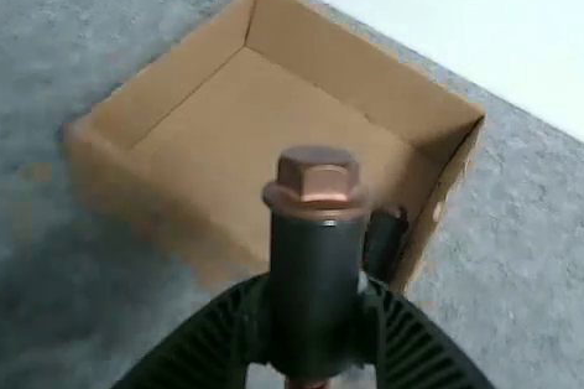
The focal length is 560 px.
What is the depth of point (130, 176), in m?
0.232
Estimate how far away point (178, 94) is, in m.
0.304
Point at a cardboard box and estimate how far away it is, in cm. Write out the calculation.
Location: (176, 154)
Endpoints: (196, 275), (344, 28)
Size in the image = sqrt((344 - 196)^2 + (275 - 28)^2) = 288 px
Actual size ≈ 16.0 cm
Depth = focal length * actual size / size in the image = 560 * 16.0 / 288 = 31.1 cm
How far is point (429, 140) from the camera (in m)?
0.343
